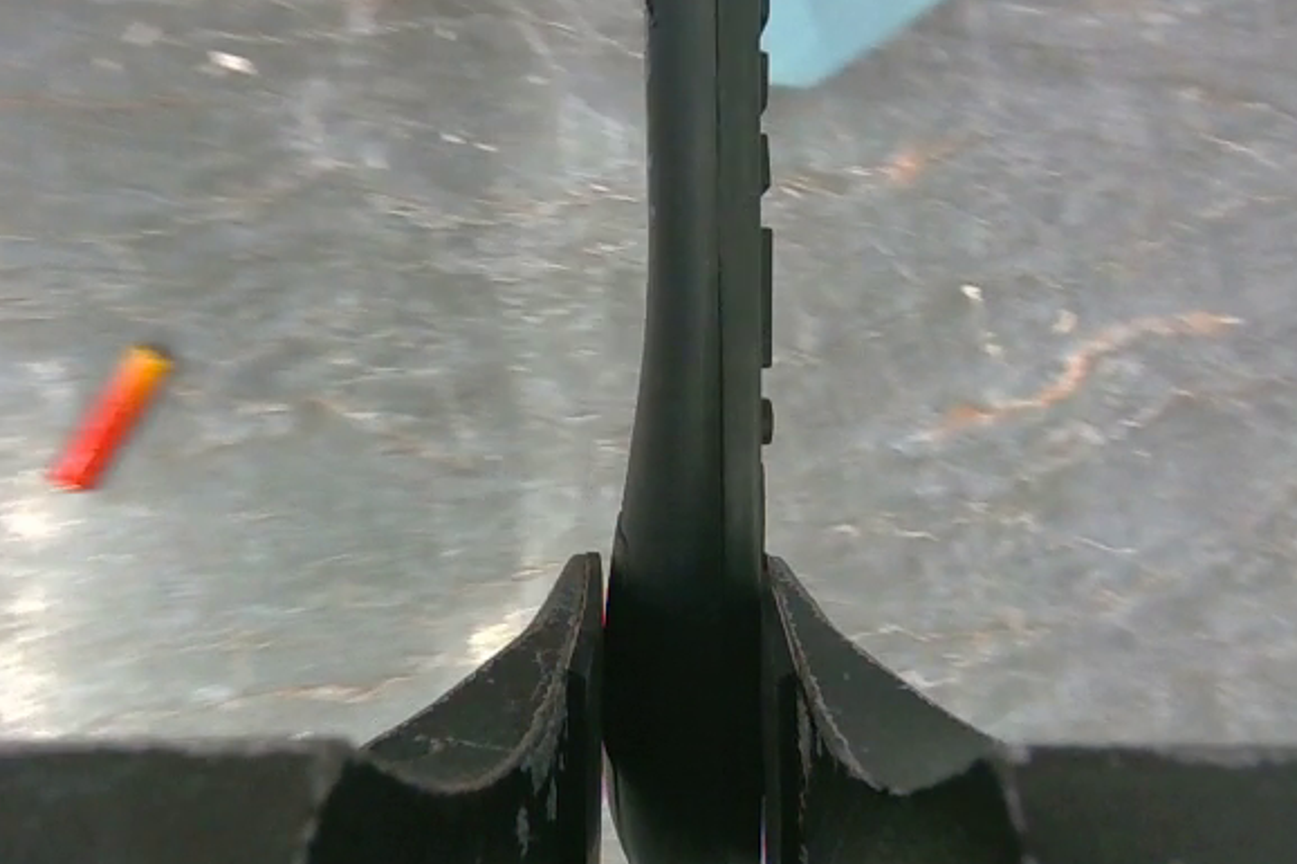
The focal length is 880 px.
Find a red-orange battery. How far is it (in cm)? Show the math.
Pixel: (140, 375)
Endpoints: (65, 487), (156, 351)
Size in pixels = sqrt((156 - 65)^2 + (487 - 351)^2) = 164 px
True size ≈ 4.4 cm
Depth = focal length * true size / size in pixels = 880 * 4.4 / 164 = 23.6 cm
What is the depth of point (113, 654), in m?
0.245
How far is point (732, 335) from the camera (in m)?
0.113
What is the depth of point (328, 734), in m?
0.266
